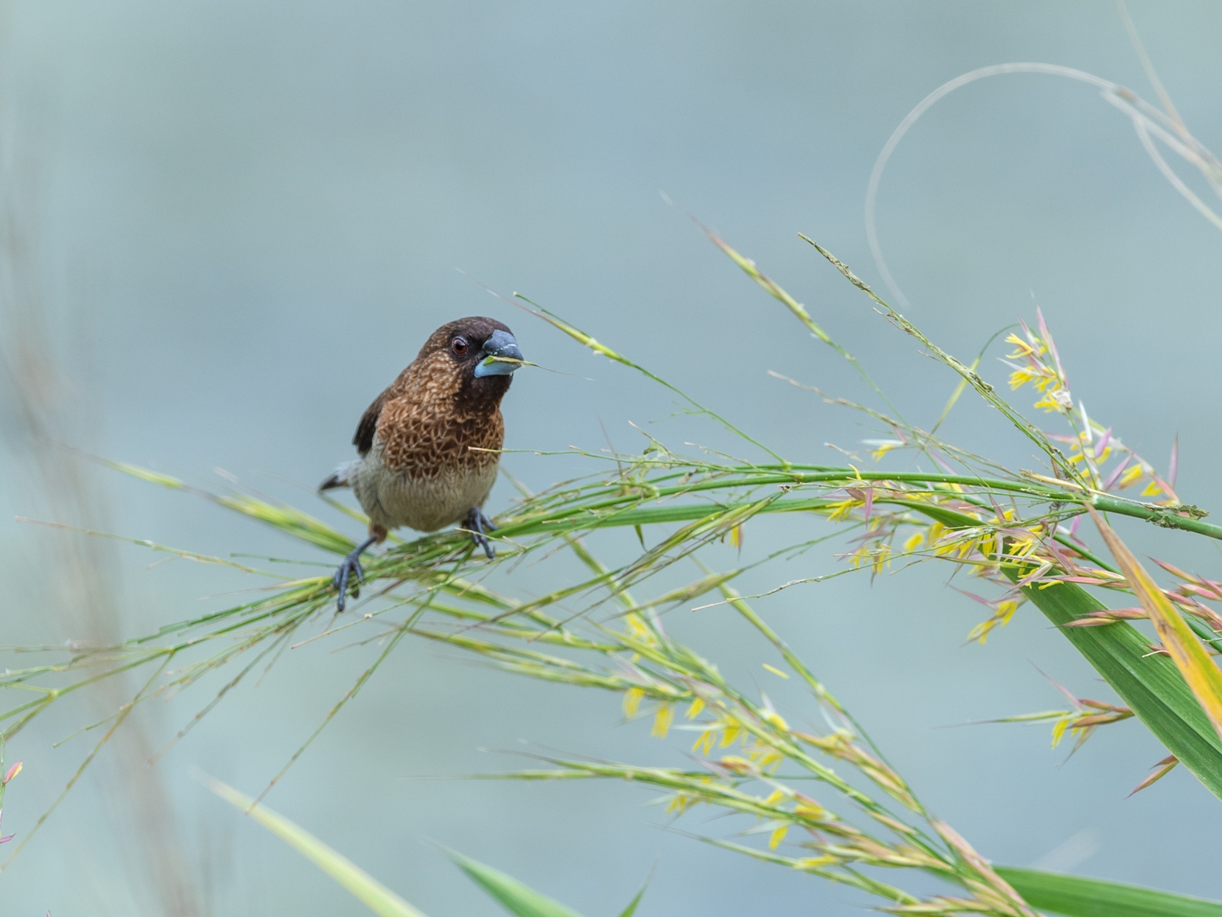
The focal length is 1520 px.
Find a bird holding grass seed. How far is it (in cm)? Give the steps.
Location: (433, 439)
Edge pixels: (341, 611), (494, 319)
Span in the image = sqrt((494 - 341)**2 + (611 - 319)**2) = 330 px
Actual span ~ 9.3 cm
Depth = focal length * actual span / span in the image = 1520 * 9.3 / 330 = 42.8 cm
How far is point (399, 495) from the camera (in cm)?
43.9
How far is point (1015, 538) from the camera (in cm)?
29.7
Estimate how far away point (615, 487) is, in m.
0.32
